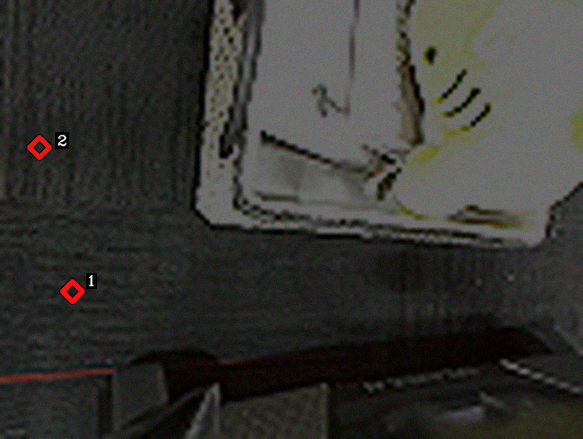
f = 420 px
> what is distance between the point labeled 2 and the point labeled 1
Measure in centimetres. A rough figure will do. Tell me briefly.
They're about 16 cm apart.
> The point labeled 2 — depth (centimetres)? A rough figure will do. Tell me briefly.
Estimated at 44 cm.
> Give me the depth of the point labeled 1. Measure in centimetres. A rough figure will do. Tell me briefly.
Roughly 46 cm.
